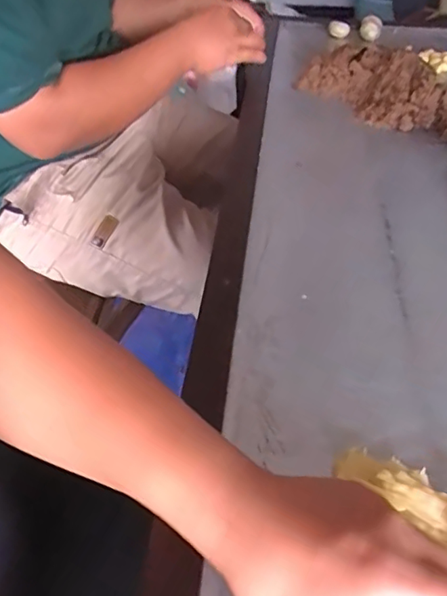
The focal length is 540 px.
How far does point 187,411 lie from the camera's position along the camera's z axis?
324mm

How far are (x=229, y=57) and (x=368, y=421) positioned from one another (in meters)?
0.626

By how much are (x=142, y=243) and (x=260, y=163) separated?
233mm

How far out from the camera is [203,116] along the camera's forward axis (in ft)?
3.623

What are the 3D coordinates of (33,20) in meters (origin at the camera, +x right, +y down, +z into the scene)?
(-0.223, -0.327, 0.667)

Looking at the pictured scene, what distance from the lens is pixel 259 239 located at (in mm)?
589

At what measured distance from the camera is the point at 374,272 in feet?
1.740

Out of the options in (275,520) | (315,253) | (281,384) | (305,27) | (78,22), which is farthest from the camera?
(305,27)

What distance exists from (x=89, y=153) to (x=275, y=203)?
1.166 ft

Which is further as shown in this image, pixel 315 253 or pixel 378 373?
pixel 315 253

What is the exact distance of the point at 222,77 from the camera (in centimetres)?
224.3

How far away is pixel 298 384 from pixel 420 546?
187 mm

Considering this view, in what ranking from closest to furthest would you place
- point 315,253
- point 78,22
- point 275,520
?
point 275,520 → point 315,253 → point 78,22

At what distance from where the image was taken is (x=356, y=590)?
0.241 meters

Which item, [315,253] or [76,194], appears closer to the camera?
[315,253]

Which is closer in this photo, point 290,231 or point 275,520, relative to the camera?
point 275,520

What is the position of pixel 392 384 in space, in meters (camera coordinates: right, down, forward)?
(0.138, 0.070, 0.428)

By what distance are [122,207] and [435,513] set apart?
25.21 inches

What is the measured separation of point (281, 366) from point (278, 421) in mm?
53

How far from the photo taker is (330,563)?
24.7 cm

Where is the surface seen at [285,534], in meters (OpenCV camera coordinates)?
(0.031, 0.117, 0.258)

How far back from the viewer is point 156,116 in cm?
103.7

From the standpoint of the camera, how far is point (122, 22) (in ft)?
3.520
